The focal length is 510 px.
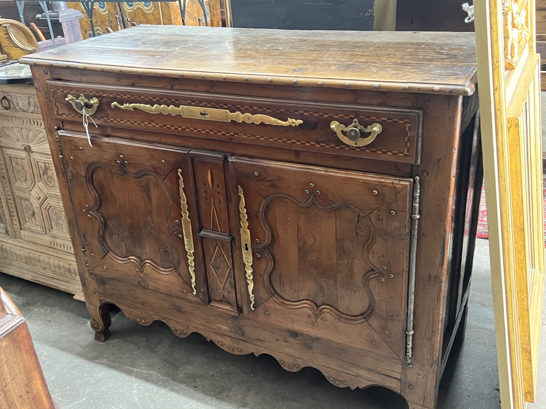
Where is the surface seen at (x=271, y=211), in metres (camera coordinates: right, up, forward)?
(0.00, -0.02, 1.36)

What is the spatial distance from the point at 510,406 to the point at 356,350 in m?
0.41

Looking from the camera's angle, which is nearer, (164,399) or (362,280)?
(362,280)

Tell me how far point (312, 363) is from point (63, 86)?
1.09 m

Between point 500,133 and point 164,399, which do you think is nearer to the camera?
point 500,133

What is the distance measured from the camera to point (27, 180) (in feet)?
6.66

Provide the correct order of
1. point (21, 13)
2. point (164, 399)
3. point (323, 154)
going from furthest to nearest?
point (21, 13), point (164, 399), point (323, 154)

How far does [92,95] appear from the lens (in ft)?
4.81

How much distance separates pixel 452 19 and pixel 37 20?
11.1ft

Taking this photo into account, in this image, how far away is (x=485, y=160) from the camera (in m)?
1.02

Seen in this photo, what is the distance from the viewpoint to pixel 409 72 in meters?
1.14

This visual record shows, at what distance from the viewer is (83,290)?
6.20 ft

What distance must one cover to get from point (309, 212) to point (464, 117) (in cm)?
43

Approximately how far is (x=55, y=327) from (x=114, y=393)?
49 cm

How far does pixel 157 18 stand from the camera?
4.48m

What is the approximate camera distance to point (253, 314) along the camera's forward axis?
5.09 ft

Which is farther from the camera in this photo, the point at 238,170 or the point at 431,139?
the point at 238,170

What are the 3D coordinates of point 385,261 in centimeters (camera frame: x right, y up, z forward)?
(28, -14, 127)

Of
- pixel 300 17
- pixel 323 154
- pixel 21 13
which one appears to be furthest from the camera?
pixel 21 13

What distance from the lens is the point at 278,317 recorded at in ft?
4.94

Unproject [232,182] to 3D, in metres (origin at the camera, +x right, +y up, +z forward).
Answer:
(-0.11, 0.06, 1.38)

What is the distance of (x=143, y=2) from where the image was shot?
388 centimetres

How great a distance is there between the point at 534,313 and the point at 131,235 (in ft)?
4.14
